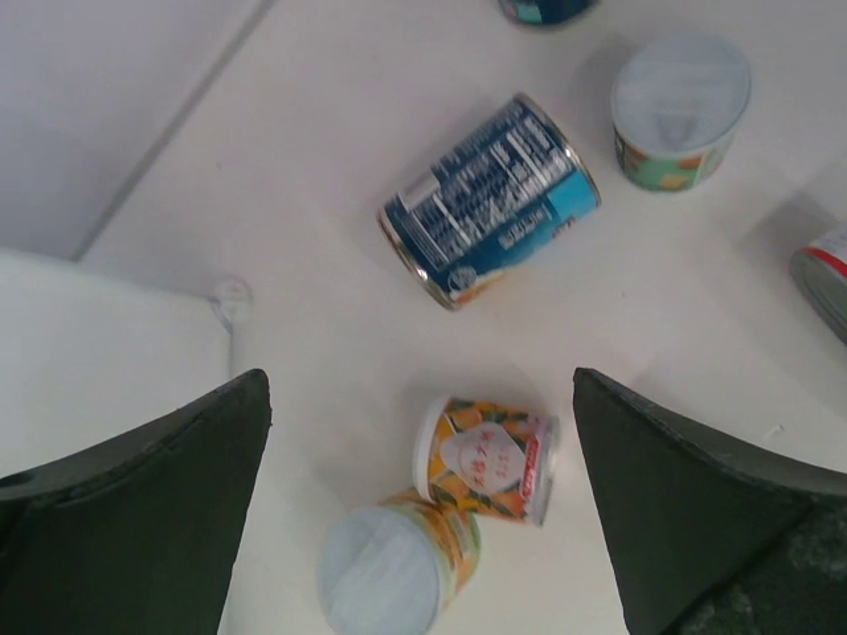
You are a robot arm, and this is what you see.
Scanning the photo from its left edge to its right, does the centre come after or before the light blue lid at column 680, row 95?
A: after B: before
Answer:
B
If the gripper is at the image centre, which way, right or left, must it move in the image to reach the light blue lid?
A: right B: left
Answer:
A
